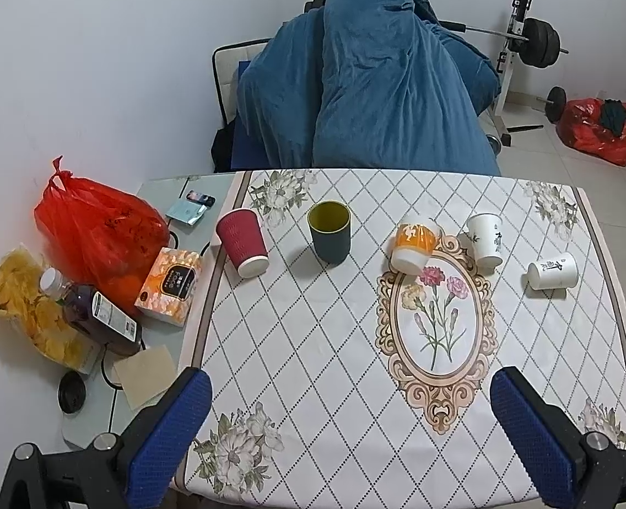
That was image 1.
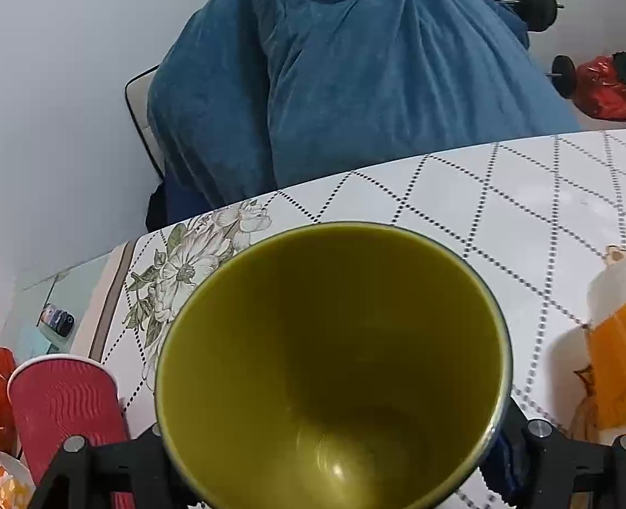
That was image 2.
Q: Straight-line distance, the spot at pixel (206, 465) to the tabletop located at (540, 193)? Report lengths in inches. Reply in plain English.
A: The straight-line distance between the spot at pixel (206, 465) and the tabletop located at (540, 193) is 10.3 inches.
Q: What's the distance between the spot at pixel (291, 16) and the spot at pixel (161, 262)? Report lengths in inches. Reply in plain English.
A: From the spot at pixel (291, 16) to the spot at pixel (161, 262) it is 14.6 inches.
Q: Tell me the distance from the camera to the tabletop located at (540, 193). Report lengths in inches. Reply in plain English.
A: The z-distance from the camera to the tabletop located at (540, 193) is 8.3 inches.
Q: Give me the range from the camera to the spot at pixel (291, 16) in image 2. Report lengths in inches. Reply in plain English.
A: Seen from the camera, the spot at pixel (291, 16) in image 2 lies at a depth of 15.4 inches.
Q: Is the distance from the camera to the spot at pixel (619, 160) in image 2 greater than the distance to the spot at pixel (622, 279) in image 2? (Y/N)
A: Y.
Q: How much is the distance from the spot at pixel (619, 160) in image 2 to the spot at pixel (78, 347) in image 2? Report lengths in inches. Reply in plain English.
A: Straight-line distance, the spot at pixel (619, 160) in image 2 to the spot at pixel (78, 347) in image 2: 21.0 inches.
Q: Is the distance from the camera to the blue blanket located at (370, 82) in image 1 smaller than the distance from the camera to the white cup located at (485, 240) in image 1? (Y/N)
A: N.
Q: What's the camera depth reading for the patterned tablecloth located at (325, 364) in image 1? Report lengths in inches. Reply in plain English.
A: In camera coordinates, the patterned tablecloth located at (325, 364) in image 1 has a depth of 20.6 inches.
